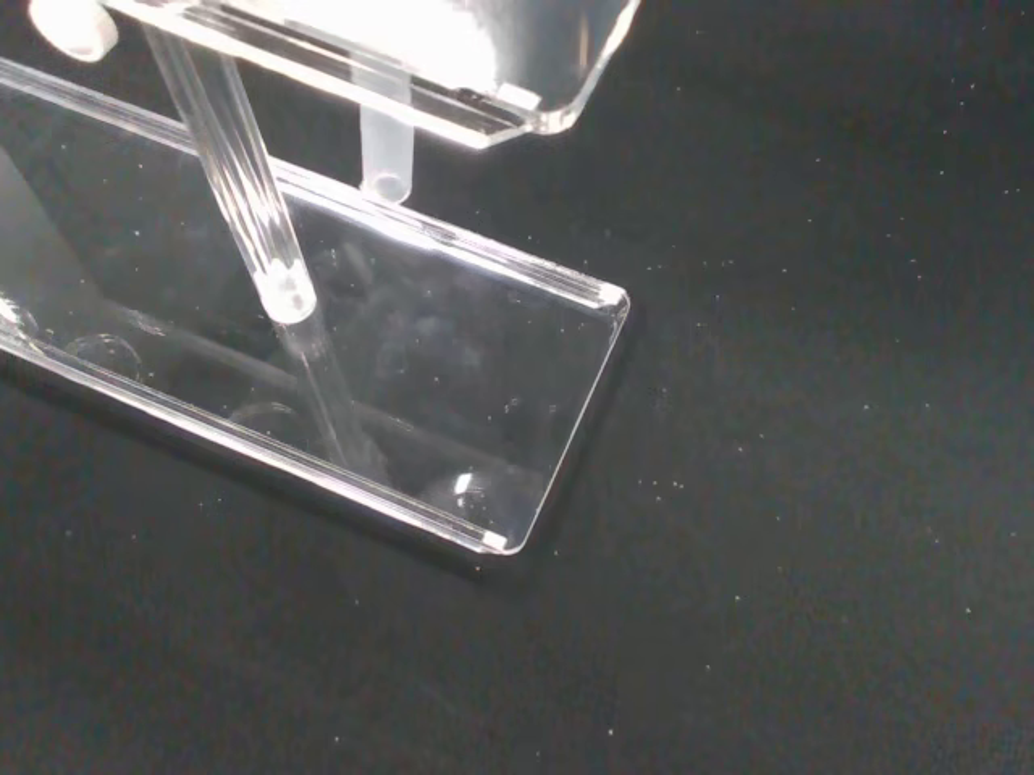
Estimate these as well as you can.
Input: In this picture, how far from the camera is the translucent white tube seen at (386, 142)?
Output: Depth: 7.4in.
